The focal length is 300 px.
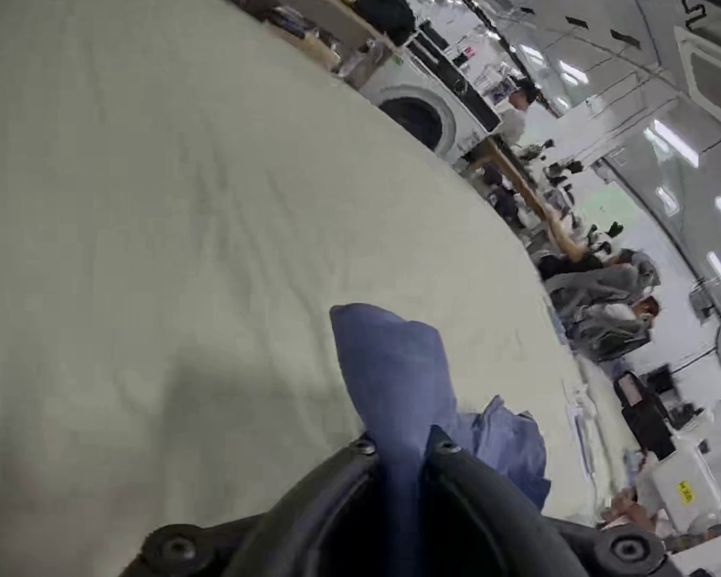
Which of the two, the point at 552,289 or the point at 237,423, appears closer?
the point at 237,423

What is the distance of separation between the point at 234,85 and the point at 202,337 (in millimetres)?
397

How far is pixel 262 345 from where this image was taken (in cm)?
22.4

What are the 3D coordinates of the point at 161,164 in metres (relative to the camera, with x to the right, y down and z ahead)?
(-0.190, -0.115, 0.233)

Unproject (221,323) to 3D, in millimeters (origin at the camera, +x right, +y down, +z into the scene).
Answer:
(-104, 25, 211)

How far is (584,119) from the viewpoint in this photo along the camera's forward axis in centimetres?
460.8

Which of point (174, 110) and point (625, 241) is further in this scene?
point (625, 241)

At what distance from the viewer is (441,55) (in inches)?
37.14

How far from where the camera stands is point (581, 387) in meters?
0.727

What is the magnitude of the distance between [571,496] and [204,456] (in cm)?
65.0

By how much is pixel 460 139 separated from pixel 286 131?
112.2 centimetres

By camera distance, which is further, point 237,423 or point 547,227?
point 547,227

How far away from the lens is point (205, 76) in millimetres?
340

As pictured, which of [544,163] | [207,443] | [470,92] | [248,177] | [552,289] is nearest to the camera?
[207,443]

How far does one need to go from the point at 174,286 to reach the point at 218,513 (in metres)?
0.156

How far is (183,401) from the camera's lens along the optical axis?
0.166 meters

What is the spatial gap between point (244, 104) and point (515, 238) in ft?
4.082

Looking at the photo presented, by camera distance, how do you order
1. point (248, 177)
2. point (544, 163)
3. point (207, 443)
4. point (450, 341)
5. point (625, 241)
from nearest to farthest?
point (207, 443), point (248, 177), point (450, 341), point (625, 241), point (544, 163)

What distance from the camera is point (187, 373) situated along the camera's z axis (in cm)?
17.7

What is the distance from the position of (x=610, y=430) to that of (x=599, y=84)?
7423 mm

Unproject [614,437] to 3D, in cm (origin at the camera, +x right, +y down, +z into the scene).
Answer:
(161.3, 98.0, 132.8)

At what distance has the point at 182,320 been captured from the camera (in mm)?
192

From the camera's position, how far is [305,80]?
0.591m
